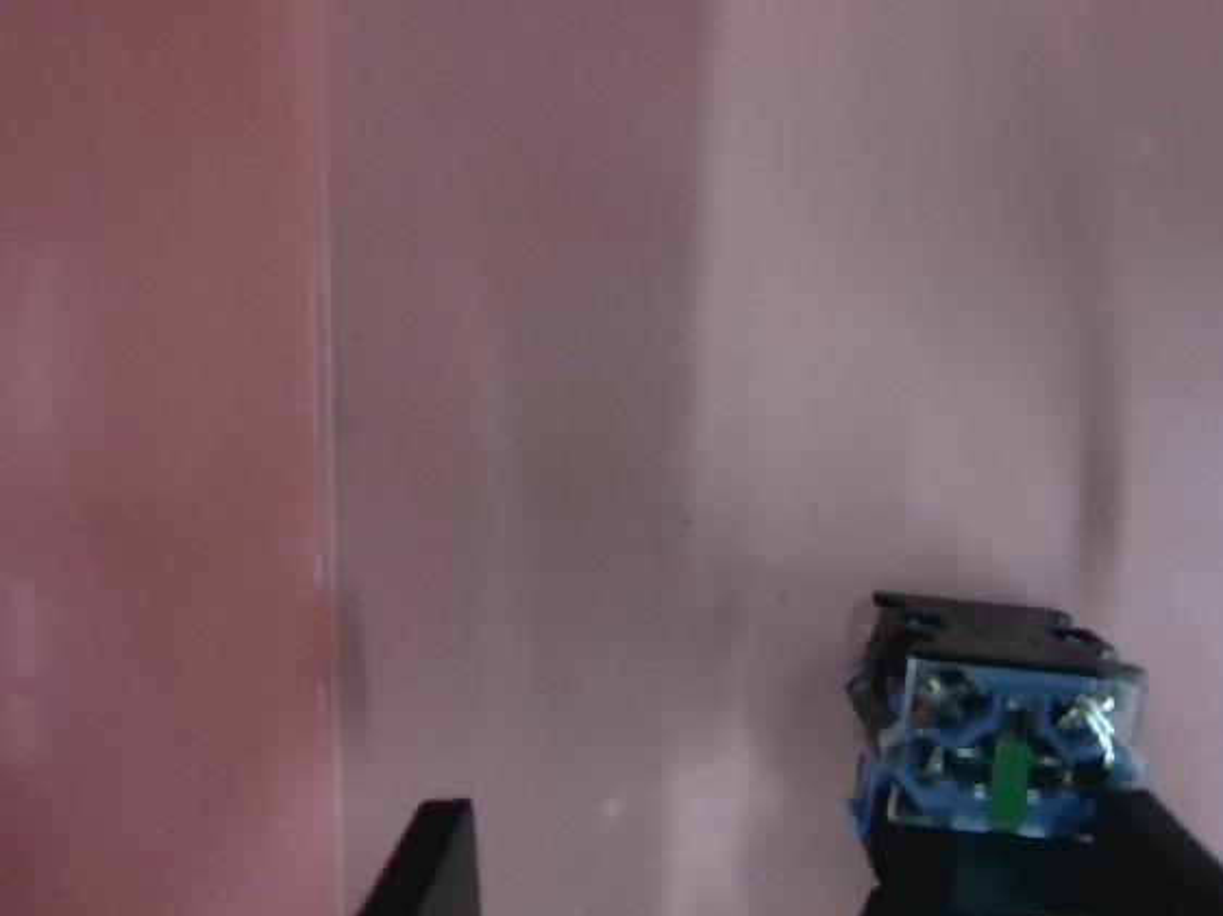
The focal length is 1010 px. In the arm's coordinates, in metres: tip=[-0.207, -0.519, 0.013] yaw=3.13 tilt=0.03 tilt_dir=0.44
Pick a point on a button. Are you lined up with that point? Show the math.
Button: at (1002, 751)
Going straight down, the gripper lands at: (773, 790)
Gap right in the picture: about 0.028 m
Gap up in the picture: about 0.023 m
Picture right, in the arm's axes = (cos(yaw), sin(yaw)) = (cos(3.13), sin(3.13)) = (-1.000, 0.012)
Picture up, in the arm's axes = (-sin(yaw), cos(yaw)) = (-0.012, -1.000)
Move = gap right * picture right + gap up * picture up = 0.028 * (-1.000, 0.012) + 0.023 * (-0.012, -1.000) = (-0.028, -0.023) m
Target = tip + move = (-0.207, -0.519) + (-0.028, -0.023) = (-0.235, -0.542) m
Length of the move = sqrt((-0.028)^2 + (-0.023)^2) = 0.036 m
Lined up (within 0.02 m)? 0.036 >= 0.02, so no
